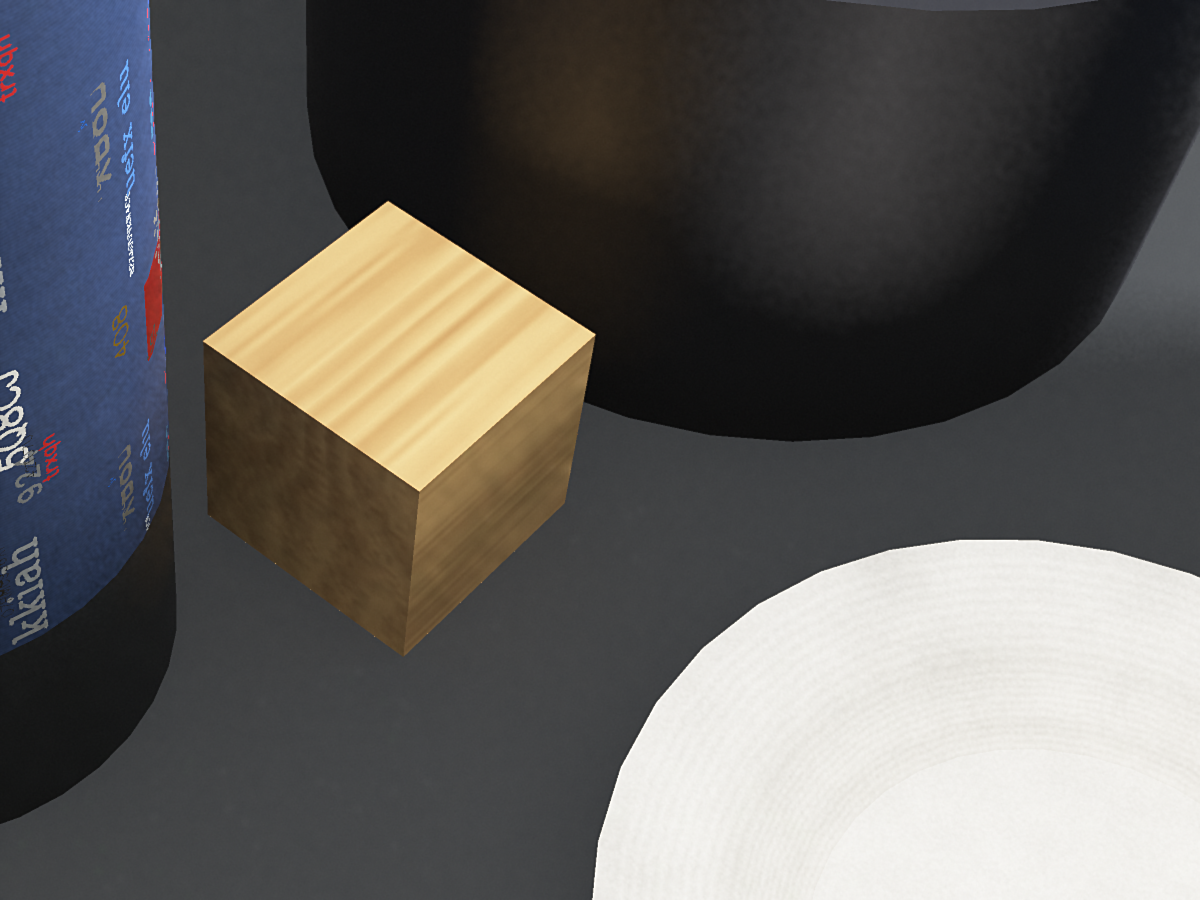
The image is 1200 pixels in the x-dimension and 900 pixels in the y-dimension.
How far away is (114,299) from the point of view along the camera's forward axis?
24.1cm

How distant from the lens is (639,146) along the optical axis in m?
0.311

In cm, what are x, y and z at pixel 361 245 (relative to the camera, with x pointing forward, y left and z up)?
(31.9, 3.6, 3.1)

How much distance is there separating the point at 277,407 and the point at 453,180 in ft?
0.191

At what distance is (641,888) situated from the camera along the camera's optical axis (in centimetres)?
28.4

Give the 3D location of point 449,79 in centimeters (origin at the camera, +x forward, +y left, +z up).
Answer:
(32.4, 2.3, 5.7)

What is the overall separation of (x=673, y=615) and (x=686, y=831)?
0.048 m

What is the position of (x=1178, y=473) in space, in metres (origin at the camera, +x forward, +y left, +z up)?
(0.366, -0.101, -0.004)

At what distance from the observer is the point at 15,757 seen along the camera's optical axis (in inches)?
11.17

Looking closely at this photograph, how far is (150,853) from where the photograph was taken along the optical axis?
0.965 ft

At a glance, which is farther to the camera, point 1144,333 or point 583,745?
point 1144,333

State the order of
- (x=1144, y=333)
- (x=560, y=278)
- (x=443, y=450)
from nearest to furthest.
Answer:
(x=443, y=450), (x=560, y=278), (x=1144, y=333)

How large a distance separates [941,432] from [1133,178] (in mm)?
56

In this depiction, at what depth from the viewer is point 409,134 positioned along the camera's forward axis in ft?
1.117

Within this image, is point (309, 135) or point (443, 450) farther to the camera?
point (309, 135)

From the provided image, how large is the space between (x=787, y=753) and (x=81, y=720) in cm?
10.1

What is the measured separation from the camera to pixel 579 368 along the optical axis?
1.034 feet

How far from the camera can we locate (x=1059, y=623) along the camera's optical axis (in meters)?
0.325

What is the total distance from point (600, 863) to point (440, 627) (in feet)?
0.182

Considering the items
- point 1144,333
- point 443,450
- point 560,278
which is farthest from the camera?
point 1144,333

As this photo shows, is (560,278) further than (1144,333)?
No

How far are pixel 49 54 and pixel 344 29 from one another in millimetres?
144

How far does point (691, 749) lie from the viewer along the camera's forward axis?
0.983 feet
